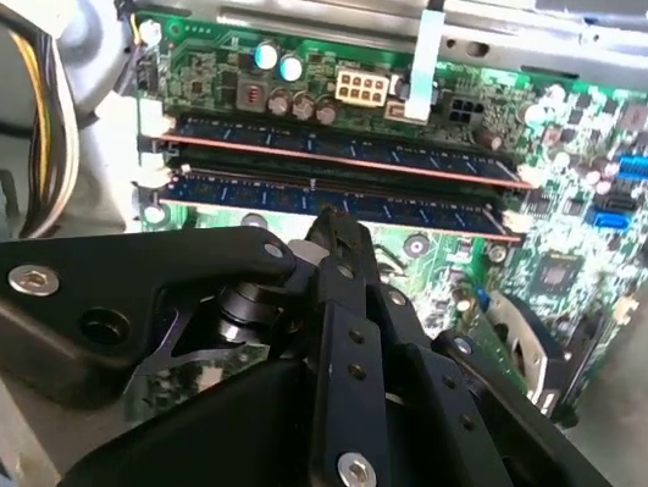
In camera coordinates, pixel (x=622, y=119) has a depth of 19.8 cm.
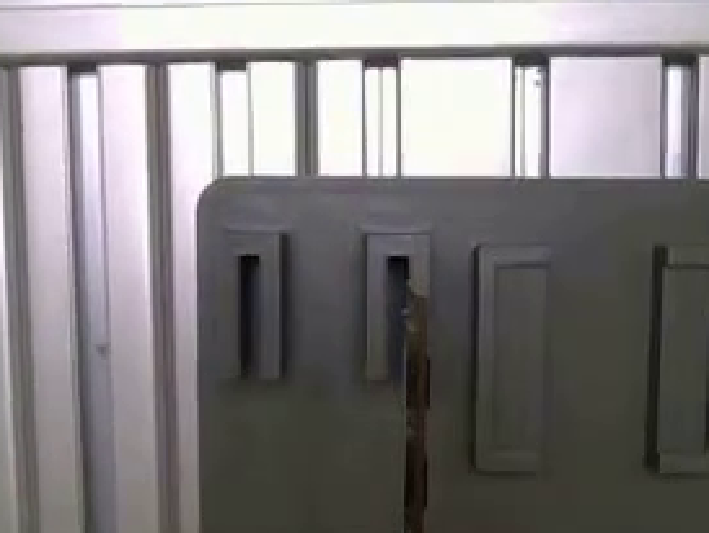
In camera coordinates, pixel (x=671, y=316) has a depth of 26.0 cm.
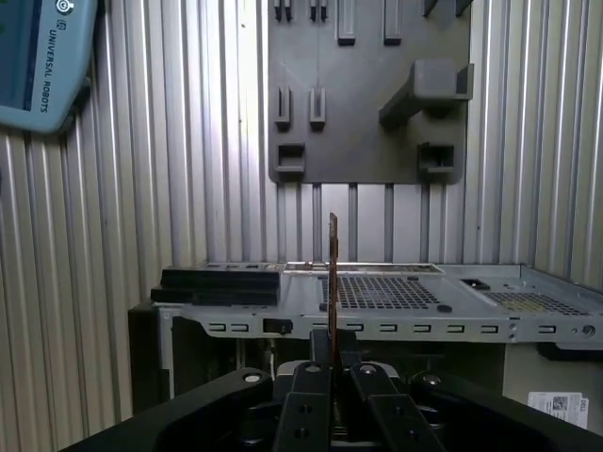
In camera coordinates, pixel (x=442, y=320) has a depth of 24.3 cm.
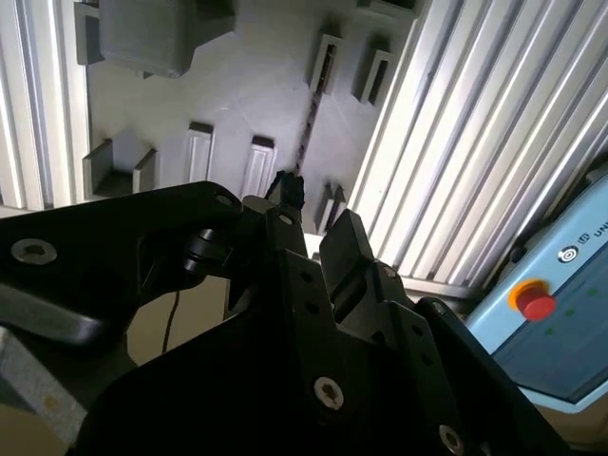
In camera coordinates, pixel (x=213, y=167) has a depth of 29.6 cm.
